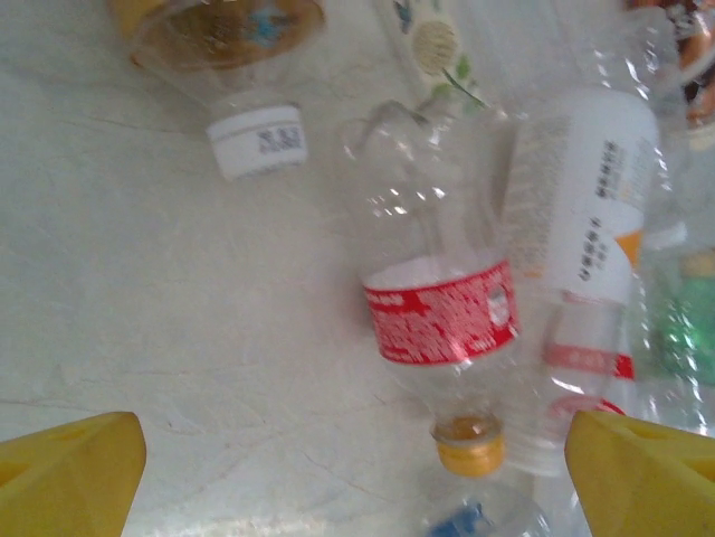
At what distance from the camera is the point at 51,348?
0.475 feet

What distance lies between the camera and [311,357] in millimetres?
193

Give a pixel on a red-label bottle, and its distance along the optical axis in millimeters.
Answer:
(442, 326), 161 millimeters

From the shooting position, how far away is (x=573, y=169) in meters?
0.201

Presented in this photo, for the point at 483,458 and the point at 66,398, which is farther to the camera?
the point at 483,458

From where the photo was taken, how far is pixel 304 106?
19.1 centimetres

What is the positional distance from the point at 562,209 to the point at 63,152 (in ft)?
0.662

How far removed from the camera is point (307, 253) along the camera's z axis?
19.2 centimetres

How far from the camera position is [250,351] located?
0.589ft

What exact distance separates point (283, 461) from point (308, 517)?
1.20 inches

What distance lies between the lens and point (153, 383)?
16.1 cm

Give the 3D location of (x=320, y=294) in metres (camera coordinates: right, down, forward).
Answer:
(-0.014, 0.011, 0.196)

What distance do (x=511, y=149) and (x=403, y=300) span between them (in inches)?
5.76

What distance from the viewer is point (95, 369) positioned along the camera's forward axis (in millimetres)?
151

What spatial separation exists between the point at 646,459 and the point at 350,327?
0.466 feet

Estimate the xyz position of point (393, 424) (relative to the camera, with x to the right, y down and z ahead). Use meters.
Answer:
(0.021, 0.076, 0.217)

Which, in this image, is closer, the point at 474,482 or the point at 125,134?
the point at 125,134

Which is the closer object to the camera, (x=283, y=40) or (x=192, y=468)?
(x=283, y=40)
